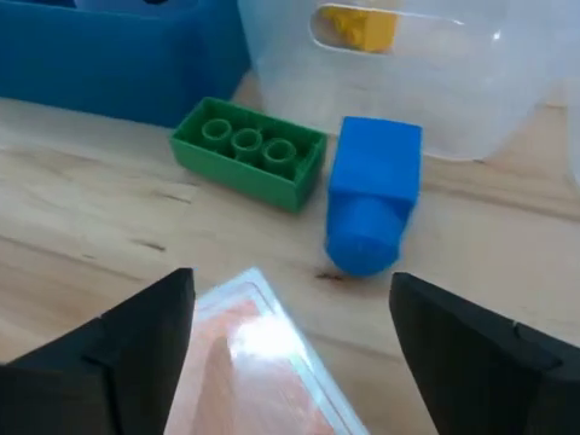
Q1. Viewing this photo the right way up, on which side of the green brick @ (247,150) does the blue brick @ (371,199) appear: right or left?
A1. Right.

Q2. If this photo were mirrored horizontally, which would appear on the right, the green brick @ (247,150) or the blue brick @ (371,199)?
A2. The green brick.

